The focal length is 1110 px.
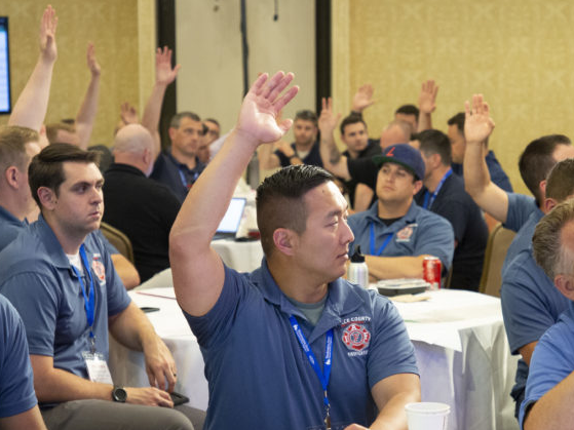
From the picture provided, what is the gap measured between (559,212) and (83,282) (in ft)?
5.56

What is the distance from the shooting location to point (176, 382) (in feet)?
12.4

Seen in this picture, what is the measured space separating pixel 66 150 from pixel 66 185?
0.21m

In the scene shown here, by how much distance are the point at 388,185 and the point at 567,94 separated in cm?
660

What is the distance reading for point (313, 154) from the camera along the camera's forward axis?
10.1m

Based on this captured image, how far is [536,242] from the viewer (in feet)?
8.52

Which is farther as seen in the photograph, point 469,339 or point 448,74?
point 448,74

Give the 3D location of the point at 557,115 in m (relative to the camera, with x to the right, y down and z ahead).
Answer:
(2.75, -1.01, 11.19)

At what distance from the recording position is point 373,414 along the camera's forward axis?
9.14ft

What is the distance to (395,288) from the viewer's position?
4508 mm

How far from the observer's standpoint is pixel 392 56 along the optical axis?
11340 mm

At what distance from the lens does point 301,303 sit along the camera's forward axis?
2749mm

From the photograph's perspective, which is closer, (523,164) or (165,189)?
(523,164)

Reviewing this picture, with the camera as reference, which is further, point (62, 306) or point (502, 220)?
point (502, 220)

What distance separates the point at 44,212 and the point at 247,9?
7.34 meters

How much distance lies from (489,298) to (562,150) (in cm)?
84

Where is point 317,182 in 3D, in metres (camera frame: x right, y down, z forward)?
(0.08, -0.08, 2.76)

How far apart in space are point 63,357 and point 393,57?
8279 mm

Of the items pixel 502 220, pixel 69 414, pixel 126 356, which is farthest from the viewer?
pixel 502 220

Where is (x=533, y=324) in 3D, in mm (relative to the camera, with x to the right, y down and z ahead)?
(710, 316, 3159)

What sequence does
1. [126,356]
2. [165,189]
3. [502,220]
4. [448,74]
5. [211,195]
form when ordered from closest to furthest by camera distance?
[211,195] < [126,356] < [502,220] < [165,189] < [448,74]

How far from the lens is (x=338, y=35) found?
1044 cm

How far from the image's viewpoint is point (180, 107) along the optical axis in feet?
35.4
